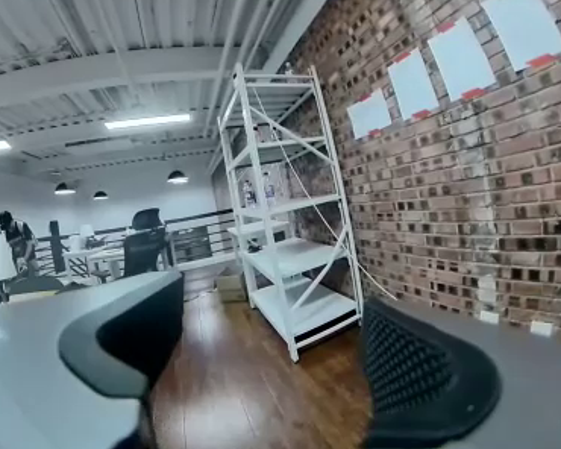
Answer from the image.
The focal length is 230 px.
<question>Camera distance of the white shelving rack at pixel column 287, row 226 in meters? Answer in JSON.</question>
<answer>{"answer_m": 2.61}</answer>
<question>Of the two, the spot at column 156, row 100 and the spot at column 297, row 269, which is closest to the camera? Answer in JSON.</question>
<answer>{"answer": "spot at column 297, row 269"}</answer>
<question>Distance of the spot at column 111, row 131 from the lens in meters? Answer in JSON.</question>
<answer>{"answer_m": 3.39}</answer>
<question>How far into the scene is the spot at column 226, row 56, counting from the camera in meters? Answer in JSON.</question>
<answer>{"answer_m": 1.83}</answer>
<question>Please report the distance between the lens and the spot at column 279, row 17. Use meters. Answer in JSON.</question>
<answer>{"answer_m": 1.62}</answer>
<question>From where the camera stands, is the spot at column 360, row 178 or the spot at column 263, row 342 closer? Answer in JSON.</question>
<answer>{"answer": "spot at column 360, row 178"}</answer>
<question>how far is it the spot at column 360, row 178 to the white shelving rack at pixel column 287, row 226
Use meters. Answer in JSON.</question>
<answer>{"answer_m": 1.32}</answer>
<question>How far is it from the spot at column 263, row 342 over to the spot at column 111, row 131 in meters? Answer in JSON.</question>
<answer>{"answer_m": 4.25}</answer>
